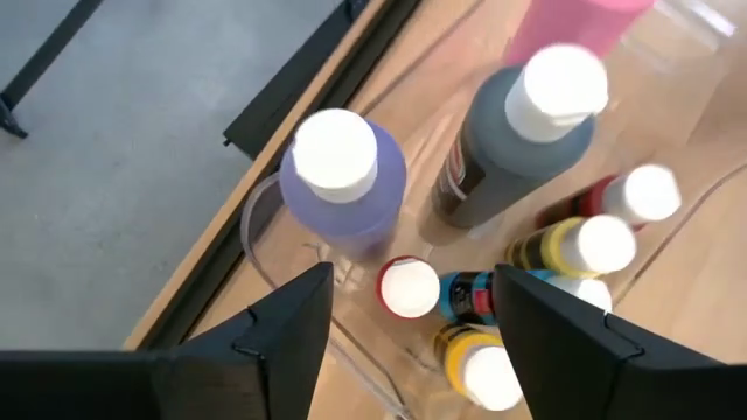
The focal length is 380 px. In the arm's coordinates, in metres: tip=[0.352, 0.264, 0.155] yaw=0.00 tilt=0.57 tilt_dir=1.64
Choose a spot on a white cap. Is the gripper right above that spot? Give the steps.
White cap: at (333, 151)
Spot straight below the gripper: (406, 286)
Gap right in the image ~ -0.023 m
Gap up in the image ~ 0.039 m
Image right, in the arm's axes = (cos(yaw), sin(yaw)) = (cos(0.00), sin(0.00)) = (1.000, 0.000)
Image up, in the arm's axes = (-sin(yaw), cos(yaw)) = (0.000, 1.000)
Move = gap right * image right + gap up * image up = -0.023 * (1.000, 0.000) + 0.039 * (0.000, 1.000) = (-0.023, 0.039) m
Target = tip + move = (0.352, 0.264) + (-0.023, 0.039) = (0.329, 0.303) m
Distance to move = sqrt((-0.023)**2 + 0.039**2) = 0.045 m
Lined up (within 0.02 m)? 0.045 >= 0.02, so no
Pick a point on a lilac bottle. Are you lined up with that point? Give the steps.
Lilac bottle: at (343, 173)
Spot straight below the gripper: (406, 286)
Gap right in the image ~ -0.020 m
Gap up in the image ~ 0.032 m
Image right, in the arm's axes = (cos(yaw), sin(yaw)) = (cos(0.00), sin(0.00)) = (1.000, 0.000)
Image up, in the arm's axes = (-sin(yaw), cos(yaw)) = (0.000, 1.000)
Move = gap right * image right + gap up * image up = -0.020 * (1.000, 0.000) + 0.032 * (0.000, 1.000) = (-0.020, 0.032) m
Target = tip + move = (0.352, 0.264) + (-0.020, 0.032) = (0.332, 0.296) m
Distance to move = sqrt((-0.020)**2 + 0.032**2) = 0.038 m
Lined up (within 0.02 m)? 0.038 >= 0.02, so no
